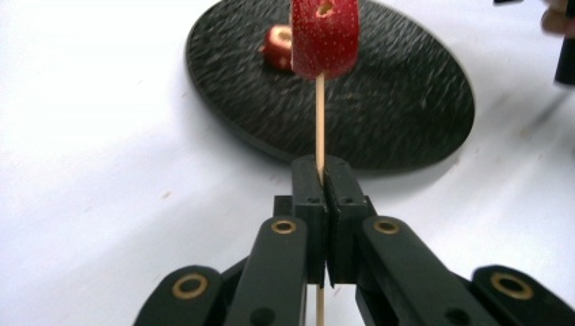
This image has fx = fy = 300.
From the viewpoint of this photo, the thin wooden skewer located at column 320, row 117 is 3.8 in away.
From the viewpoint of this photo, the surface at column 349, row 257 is 3.1 in away.
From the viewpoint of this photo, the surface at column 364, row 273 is 2.9 in away.
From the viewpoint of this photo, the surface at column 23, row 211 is 5.6 in away.
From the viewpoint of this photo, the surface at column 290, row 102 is 7.7 in away.
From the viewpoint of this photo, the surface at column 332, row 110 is 7.8 in away.
